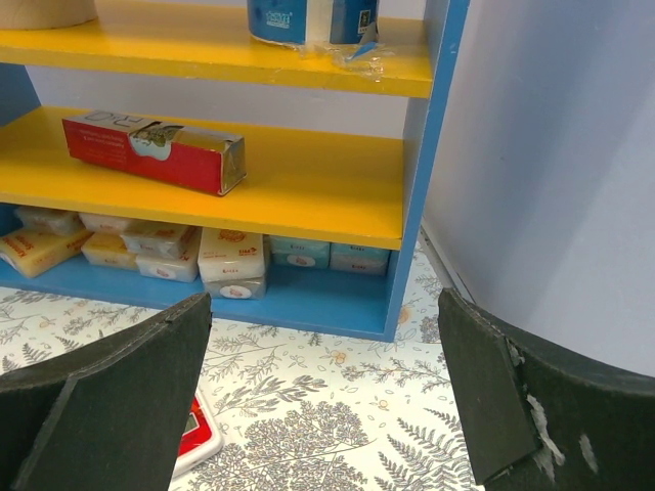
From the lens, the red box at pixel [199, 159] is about 37 centimetres away.
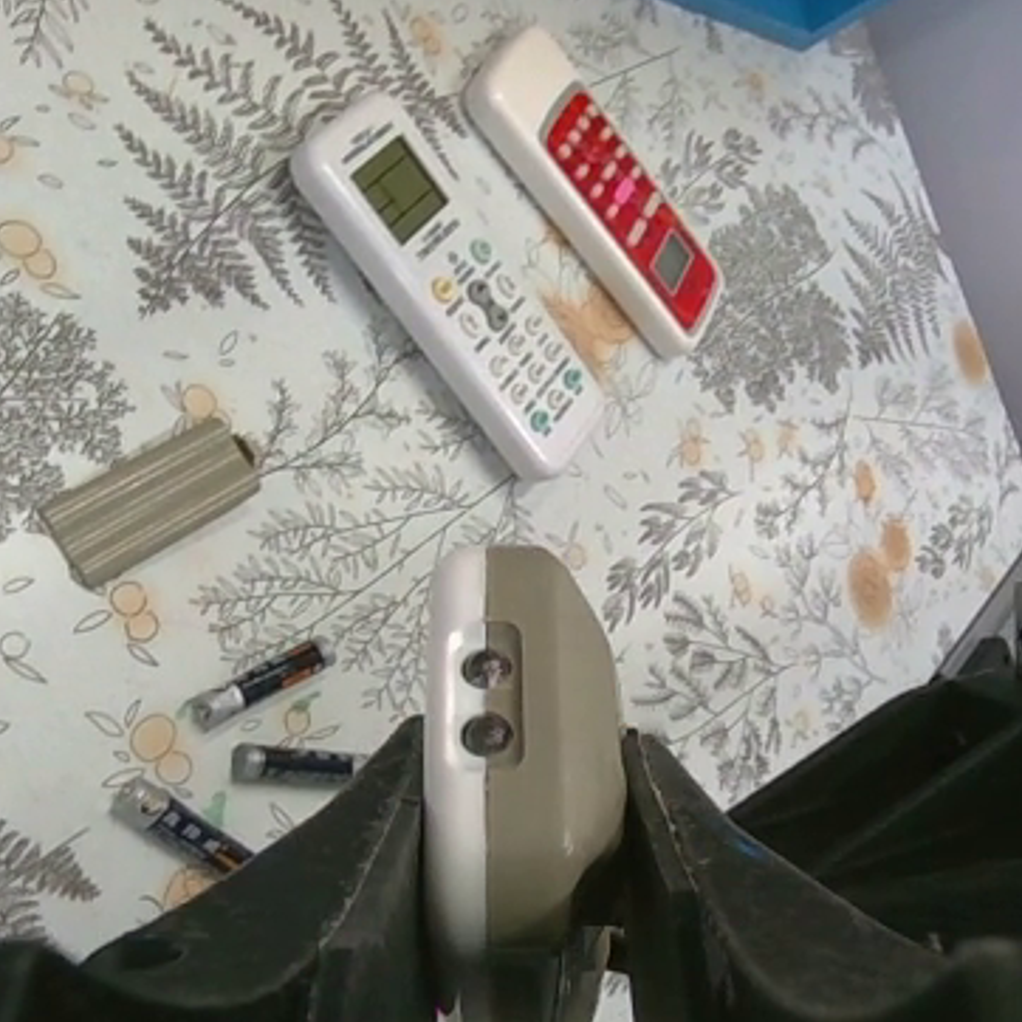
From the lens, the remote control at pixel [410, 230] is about 35 centimetres away.
